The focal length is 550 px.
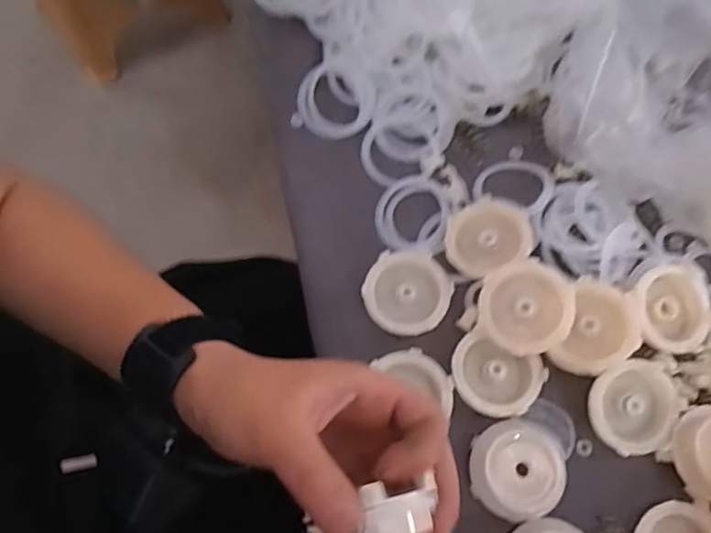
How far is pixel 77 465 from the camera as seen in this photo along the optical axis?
0.355 m

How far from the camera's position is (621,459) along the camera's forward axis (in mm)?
331

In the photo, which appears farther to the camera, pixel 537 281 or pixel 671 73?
pixel 671 73

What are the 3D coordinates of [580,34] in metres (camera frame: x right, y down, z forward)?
(0.161, -0.166, 0.393)

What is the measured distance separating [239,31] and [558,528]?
117.5cm

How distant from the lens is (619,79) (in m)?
0.370

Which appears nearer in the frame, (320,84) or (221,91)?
(320,84)

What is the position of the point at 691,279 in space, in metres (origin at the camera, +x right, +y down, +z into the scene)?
(0.211, 0.008, 0.346)

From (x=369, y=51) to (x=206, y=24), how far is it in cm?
96.5

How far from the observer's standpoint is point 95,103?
4.363 feet

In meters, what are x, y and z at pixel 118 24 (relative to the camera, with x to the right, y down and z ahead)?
(-0.515, -0.527, 1.194)

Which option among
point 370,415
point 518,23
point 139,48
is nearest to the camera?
point 370,415

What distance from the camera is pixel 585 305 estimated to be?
0.336 m

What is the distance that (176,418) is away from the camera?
0.264m

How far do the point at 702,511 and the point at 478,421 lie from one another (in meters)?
0.132

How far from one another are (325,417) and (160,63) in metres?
1.230

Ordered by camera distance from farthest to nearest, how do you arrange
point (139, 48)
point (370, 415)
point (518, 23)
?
point (139, 48) > point (518, 23) > point (370, 415)

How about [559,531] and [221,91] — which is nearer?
[559,531]

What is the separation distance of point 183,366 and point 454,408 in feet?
0.544

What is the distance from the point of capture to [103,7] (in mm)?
1165

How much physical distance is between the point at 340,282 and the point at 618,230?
0.619 feet

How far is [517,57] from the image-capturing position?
386mm

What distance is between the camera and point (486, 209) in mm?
364
